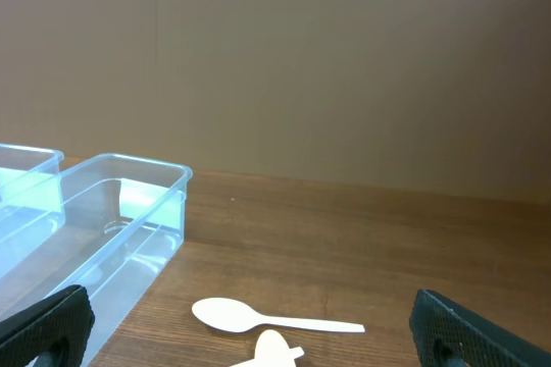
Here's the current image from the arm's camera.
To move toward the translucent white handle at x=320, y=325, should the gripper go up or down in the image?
Down
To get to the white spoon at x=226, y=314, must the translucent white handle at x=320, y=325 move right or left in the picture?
Left
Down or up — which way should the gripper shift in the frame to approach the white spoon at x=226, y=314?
Down
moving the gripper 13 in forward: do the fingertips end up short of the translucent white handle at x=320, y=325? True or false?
False
